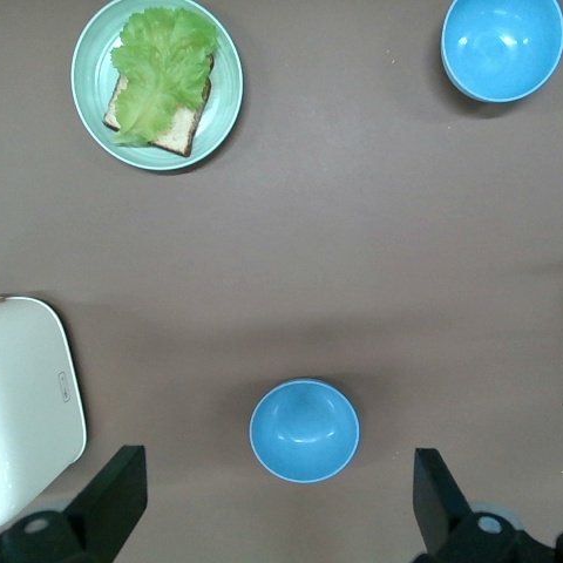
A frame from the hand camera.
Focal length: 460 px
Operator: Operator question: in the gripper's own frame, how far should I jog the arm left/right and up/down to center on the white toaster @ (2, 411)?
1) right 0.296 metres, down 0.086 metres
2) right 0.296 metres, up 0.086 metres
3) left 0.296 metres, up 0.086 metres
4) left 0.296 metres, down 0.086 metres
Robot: 4) left 0.296 metres, down 0.086 metres
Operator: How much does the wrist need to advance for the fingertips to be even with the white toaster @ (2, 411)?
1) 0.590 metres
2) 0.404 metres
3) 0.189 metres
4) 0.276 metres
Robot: 4) 0.276 metres
